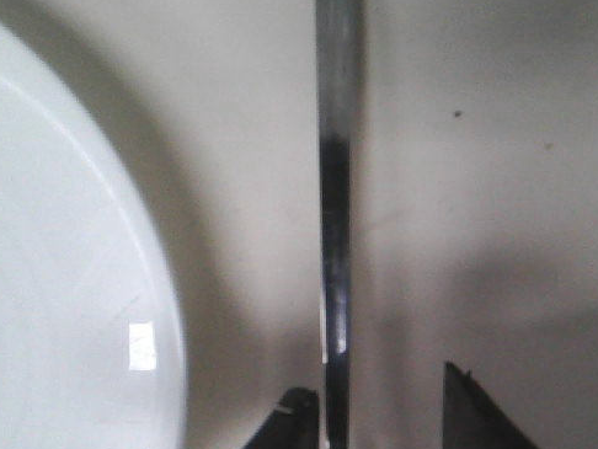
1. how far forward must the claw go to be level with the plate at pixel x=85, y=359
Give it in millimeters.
31 millimeters
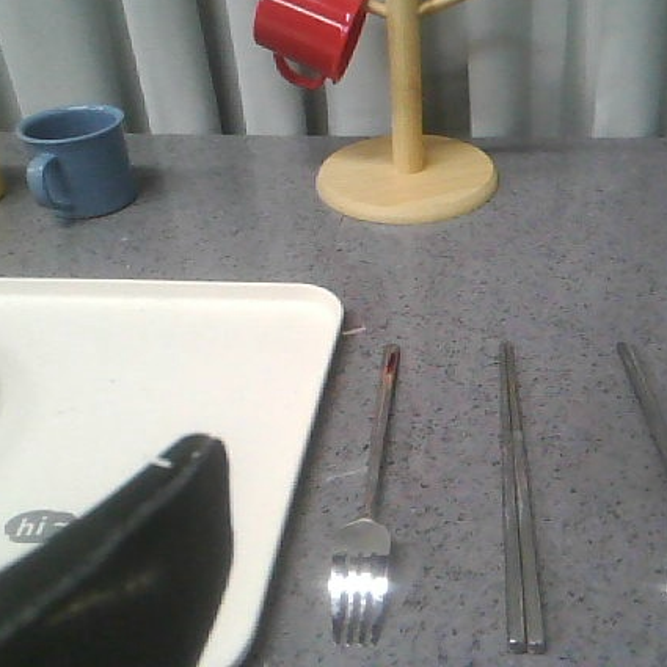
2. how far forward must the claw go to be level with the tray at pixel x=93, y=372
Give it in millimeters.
291 millimeters
